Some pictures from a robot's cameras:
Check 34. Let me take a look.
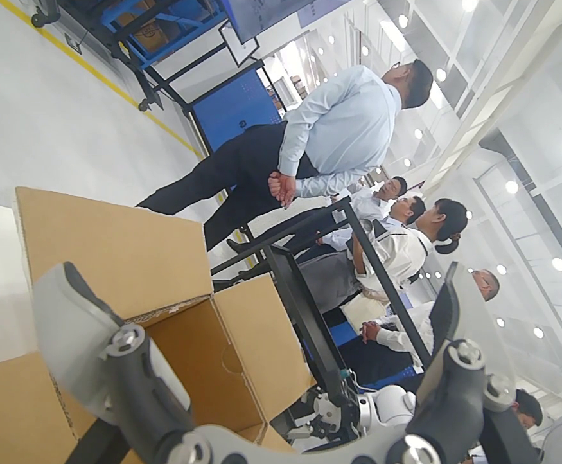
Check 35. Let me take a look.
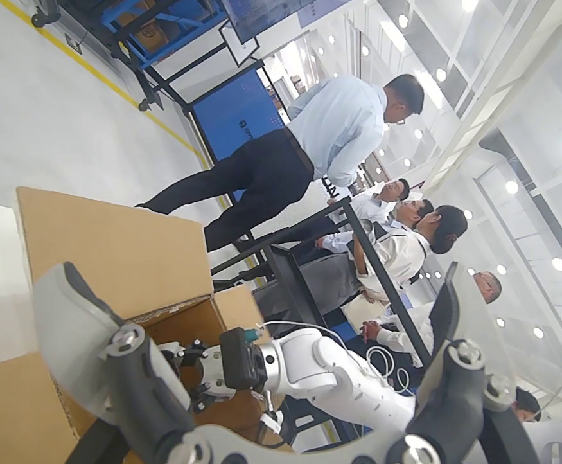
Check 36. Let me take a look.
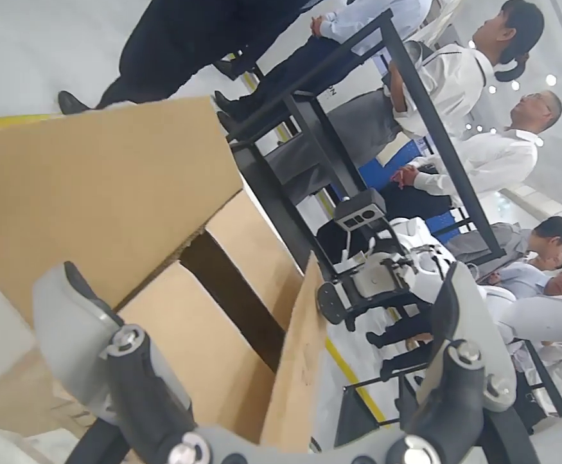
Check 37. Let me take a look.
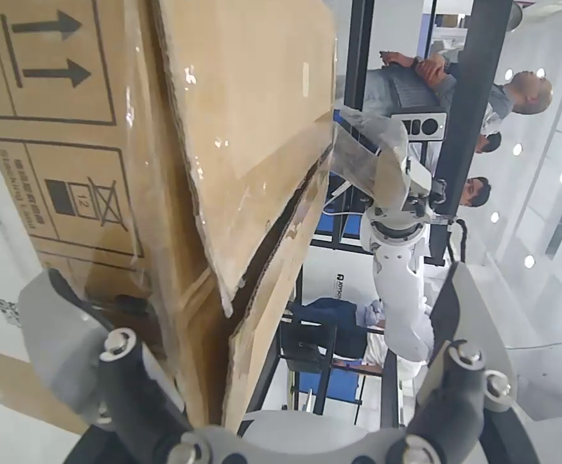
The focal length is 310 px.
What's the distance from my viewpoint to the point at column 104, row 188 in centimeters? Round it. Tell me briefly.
Somewhere near 9 cm.
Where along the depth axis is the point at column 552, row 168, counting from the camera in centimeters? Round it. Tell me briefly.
Maybe 506 cm.
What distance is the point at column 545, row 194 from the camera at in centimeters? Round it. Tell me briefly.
It's roughly 510 cm from the lens.
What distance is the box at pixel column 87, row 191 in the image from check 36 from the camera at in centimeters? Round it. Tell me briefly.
Approximately 20 cm.
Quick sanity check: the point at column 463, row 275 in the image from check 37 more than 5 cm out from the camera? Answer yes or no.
yes
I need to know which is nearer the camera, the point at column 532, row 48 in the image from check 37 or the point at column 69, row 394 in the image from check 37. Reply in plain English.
The point at column 69, row 394 in the image from check 37, by the look of it.
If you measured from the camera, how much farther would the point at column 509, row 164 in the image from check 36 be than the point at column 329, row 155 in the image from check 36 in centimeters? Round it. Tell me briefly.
Something like 30 cm.
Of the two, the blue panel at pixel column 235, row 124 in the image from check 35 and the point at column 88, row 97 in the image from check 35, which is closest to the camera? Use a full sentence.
The point at column 88, row 97 in the image from check 35 is nearer the lens.
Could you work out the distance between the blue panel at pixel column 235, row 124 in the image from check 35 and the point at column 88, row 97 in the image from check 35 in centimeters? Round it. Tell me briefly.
I get 180 cm.
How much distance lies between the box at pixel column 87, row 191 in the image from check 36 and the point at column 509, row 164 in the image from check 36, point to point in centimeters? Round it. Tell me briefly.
Around 172 cm.
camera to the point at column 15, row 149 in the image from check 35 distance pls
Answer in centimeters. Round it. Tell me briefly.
It's about 127 cm away.
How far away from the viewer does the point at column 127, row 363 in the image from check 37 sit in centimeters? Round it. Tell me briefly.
The depth is 7 cm.
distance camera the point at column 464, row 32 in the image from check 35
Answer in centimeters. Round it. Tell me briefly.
Somewhere near 456 cm.
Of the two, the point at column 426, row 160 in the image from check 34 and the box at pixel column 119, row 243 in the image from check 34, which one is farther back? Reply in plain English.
The point at column 426, row 160 in the image from check 34, I'd say.
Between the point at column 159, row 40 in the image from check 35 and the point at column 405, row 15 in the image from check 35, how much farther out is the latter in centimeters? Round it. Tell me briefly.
Estimated 191 cm.
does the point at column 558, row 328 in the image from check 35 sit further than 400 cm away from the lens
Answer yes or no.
yes
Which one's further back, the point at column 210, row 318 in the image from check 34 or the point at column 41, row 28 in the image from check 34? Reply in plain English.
Looks like the point at column 41, row 28 in the image from check 34.
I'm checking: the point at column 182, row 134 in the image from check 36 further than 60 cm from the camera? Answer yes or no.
no
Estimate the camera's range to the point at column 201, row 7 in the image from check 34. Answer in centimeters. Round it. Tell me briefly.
Around 269 cm.
